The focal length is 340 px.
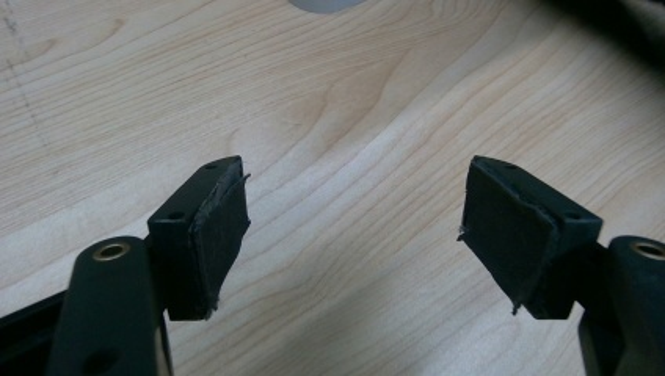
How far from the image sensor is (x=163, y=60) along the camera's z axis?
0.557 ft

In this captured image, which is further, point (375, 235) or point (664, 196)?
point (664, 196)

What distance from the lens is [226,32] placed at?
0.183 m

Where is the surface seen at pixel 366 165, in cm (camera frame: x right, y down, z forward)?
(1.6, -1.0, 15.3)

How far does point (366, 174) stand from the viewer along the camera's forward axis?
0.151m

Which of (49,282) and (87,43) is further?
(87,43)

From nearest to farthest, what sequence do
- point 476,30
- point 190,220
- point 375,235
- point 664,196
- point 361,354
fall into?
point 190,220
point 361,354
point 375,235
point 664,196
point 476,30

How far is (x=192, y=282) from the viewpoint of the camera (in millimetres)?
74

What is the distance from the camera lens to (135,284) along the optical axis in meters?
0.061

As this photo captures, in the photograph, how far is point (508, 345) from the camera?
123 millimetres

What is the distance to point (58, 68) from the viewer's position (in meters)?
0.161

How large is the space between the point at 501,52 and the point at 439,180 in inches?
4.01

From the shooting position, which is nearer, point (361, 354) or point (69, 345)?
point (69, 345)

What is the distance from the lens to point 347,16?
199 millimetres

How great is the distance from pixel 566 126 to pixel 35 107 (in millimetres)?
256

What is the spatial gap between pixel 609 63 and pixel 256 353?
0.250 meters

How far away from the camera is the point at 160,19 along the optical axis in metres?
0.183

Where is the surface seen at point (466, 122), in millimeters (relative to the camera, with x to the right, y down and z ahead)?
(68, -32, 170)

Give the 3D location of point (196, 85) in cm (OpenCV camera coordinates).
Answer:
(-6.5, -5.0, 16.4)

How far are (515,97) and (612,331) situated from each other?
0.490 feet

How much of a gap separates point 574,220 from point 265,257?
0.098m

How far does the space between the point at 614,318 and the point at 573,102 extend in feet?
0.537

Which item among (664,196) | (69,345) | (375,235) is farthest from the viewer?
(664,196)
